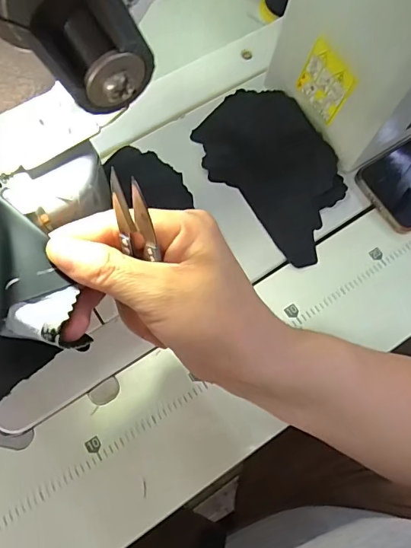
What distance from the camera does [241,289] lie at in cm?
21.3

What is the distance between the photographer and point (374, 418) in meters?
0.269

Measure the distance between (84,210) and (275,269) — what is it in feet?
0.723

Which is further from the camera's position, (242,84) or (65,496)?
(242,84)

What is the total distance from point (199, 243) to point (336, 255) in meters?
0.235

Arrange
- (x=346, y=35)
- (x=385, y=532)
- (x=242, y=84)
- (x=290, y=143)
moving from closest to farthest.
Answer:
1. (x=385, y=532)
2. (x=346, y=35)
3. (x=290, y=143)
4. (x=242, y=84)

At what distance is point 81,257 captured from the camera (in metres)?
0.205

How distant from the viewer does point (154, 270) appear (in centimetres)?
20.4

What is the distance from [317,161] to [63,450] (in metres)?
0.331

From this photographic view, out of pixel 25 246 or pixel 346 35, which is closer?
pixel 25 246

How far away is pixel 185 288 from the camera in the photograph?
20.0cm

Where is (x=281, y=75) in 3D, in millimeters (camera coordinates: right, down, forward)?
(72, -187, 412)

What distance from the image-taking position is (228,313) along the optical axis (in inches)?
8.03

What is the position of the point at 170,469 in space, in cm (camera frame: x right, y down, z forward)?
(-2.7, 15.4, 34.3)

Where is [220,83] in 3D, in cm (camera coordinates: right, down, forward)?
(1.5, -19.3, 44.3)

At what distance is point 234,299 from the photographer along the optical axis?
20.7 cm

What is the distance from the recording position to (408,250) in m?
0.410

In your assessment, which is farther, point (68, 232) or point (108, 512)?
point (108, 512)

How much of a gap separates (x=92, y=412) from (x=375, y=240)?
0.298 meters

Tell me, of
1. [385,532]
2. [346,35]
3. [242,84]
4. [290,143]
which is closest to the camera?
[385,532]

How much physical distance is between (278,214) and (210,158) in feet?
0.276

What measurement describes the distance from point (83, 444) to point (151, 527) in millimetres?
81

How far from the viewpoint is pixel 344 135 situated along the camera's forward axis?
0.388 m
